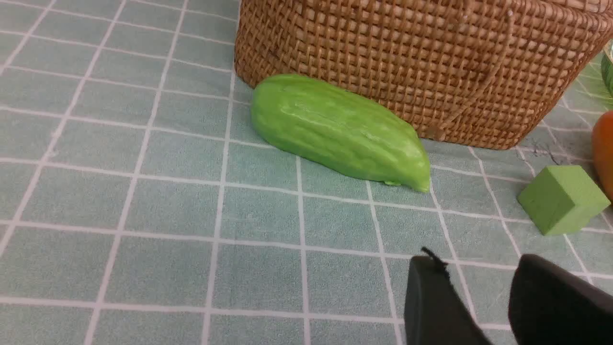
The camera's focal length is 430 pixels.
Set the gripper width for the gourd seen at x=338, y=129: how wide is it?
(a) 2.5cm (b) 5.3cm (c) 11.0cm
(b)
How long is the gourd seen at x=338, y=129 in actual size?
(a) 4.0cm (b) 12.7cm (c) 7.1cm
(b)
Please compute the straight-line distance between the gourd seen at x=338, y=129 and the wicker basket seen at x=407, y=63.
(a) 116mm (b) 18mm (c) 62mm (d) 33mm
(c)
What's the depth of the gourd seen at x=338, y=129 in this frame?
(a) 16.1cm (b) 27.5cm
(b)
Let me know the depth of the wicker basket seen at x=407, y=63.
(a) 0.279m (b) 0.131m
(a)
